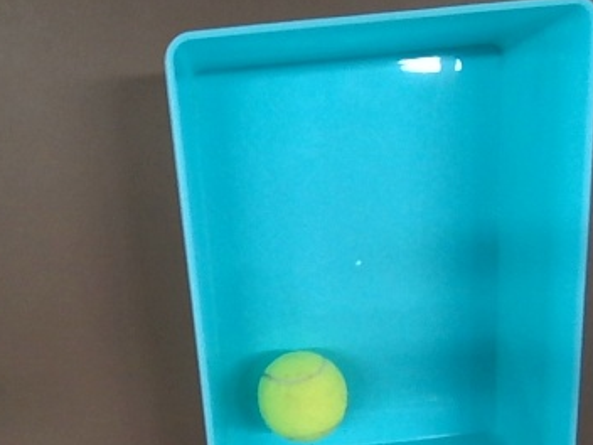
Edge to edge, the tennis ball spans 2.5 inches.
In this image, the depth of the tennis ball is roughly 18.2 inches.
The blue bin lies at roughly 19.2 inches from the camera.
